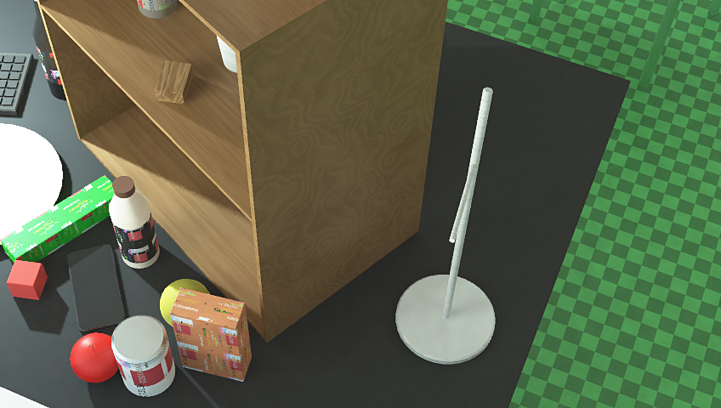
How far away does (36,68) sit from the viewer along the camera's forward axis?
1856mm

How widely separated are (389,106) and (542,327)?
4.359 ft

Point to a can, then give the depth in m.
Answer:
(144, 355), 1.421 m

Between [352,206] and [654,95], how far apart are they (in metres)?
1.757

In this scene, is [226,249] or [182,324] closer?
[182,324]

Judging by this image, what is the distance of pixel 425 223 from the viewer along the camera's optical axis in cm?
168.9

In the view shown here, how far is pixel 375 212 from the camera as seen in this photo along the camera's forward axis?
5.009 ft

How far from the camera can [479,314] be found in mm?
1581

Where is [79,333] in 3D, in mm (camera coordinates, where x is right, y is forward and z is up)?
(-410, 1561, -189)

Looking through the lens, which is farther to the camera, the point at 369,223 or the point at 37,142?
the point at 37,142

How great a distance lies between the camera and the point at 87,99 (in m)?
1.710

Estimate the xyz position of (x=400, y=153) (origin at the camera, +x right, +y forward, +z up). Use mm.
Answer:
(55, 1459, 69)

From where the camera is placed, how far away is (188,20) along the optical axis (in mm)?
1503

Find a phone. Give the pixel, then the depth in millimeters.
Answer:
[95,288], 1596 millimeters

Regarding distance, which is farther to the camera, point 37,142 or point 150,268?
point 37,142

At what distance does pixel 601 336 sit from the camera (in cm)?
253.9

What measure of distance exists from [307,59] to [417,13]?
0.169 meters

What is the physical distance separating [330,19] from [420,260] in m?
0.602

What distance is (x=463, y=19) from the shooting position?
10.276ft
